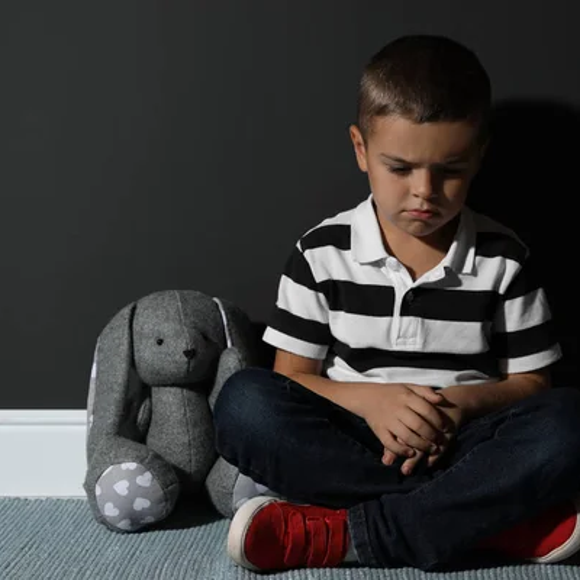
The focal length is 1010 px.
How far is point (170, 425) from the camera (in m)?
1.448
